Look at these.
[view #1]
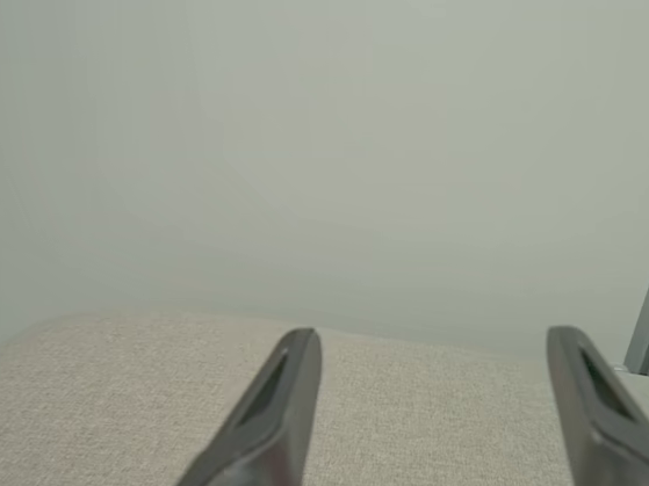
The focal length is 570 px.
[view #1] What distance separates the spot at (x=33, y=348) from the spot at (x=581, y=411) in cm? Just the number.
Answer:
45.6
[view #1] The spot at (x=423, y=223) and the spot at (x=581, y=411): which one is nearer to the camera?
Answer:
spot at (x=581, y=411)
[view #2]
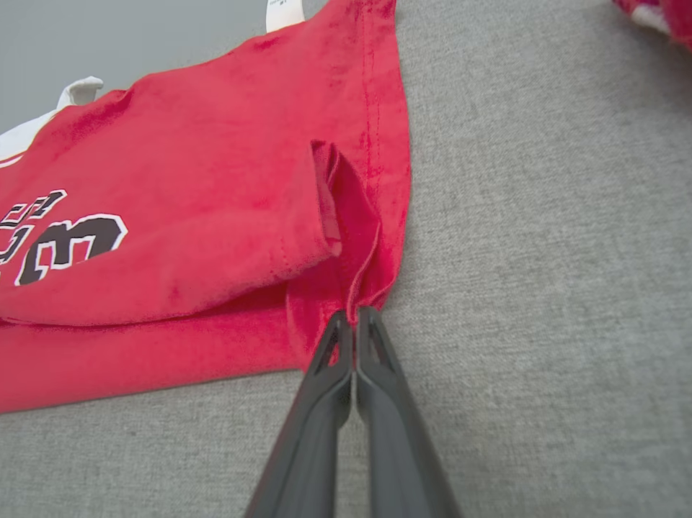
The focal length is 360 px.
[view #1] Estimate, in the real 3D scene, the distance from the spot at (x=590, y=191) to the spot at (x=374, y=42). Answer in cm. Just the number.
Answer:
32.3
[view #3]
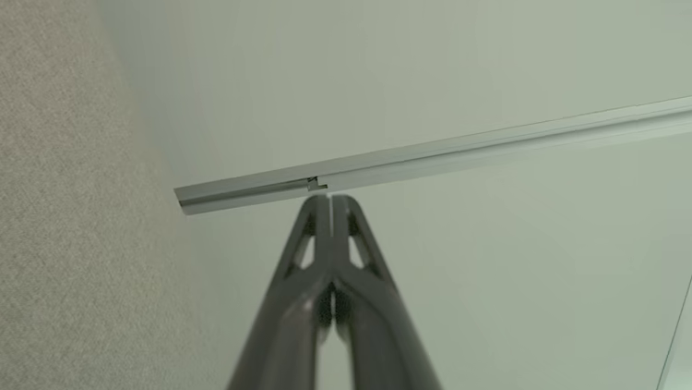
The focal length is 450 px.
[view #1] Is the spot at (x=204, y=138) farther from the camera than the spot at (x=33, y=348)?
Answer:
Yes
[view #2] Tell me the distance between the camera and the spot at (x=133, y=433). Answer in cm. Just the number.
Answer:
12.1
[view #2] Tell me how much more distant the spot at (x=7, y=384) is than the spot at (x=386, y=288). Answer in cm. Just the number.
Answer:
4.1
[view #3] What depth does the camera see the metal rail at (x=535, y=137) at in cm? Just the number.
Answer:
79.3
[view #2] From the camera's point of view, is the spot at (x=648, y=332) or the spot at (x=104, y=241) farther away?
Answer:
spot at (x=104, y=241)
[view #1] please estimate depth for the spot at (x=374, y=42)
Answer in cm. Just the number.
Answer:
69.0
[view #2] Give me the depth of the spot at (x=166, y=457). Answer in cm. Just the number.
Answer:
11.2
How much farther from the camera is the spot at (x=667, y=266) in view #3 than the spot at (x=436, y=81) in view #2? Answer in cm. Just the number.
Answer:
83.8
